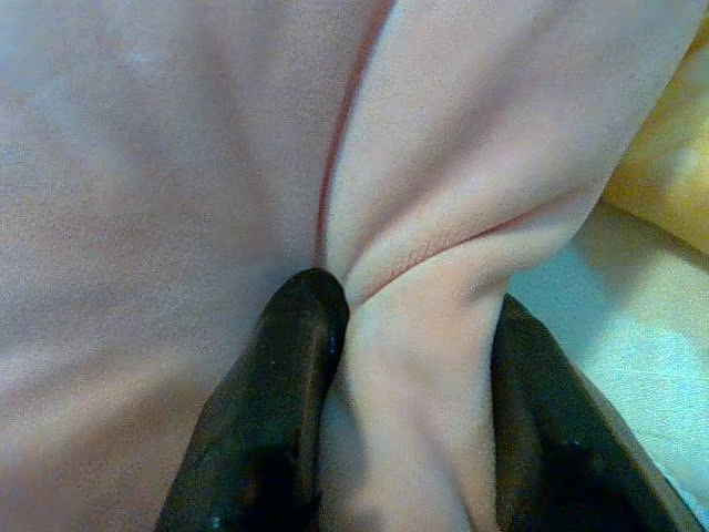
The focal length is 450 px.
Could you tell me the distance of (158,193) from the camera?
0.075 m

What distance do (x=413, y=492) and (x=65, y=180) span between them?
0.071 metres

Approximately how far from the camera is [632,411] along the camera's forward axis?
9.0 cm

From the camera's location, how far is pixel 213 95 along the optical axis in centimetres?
7.2

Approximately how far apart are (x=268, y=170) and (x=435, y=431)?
53mm

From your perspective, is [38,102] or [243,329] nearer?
[38,102]

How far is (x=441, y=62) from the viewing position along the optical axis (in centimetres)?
7.0

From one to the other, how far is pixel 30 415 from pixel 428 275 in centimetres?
7.0

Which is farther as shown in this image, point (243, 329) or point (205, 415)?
point (243, 329)

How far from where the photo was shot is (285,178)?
0.085 metres

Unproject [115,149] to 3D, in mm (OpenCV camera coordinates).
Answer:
(-37, -18, 70)

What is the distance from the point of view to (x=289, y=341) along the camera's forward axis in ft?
0.238

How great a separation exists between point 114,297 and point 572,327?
9.2 cm

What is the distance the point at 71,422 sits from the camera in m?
0.076

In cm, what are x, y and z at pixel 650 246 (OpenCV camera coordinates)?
(6.8, -0.5, 10.1)

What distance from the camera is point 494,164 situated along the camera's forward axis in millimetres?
72

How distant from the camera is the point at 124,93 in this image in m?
0.068

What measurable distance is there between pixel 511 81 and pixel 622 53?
0.056 feet

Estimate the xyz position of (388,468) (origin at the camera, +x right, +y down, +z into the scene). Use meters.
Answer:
(0.006, 0.030, 0.068)

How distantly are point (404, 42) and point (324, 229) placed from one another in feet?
0.126
